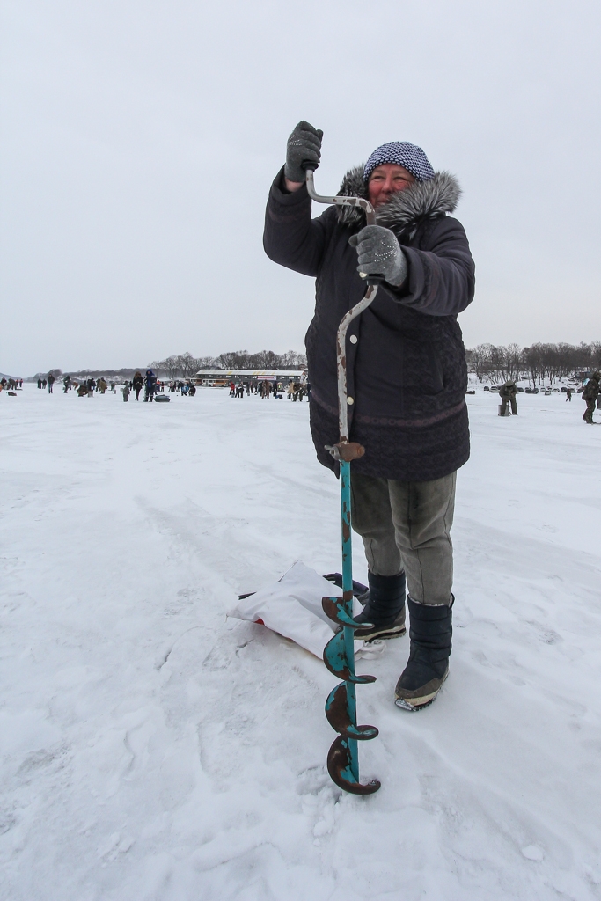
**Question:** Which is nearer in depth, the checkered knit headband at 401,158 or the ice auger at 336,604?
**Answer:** the ice auger

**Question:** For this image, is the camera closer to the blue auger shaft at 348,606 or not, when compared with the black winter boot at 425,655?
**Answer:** yes

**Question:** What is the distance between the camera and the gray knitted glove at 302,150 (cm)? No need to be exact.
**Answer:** ~137 cm

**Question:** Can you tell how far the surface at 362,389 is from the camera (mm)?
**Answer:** ~1562 mm

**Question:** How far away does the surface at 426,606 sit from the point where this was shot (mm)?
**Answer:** ~1603 mm

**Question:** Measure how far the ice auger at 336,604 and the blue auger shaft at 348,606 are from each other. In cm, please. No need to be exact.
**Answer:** ~3 cm

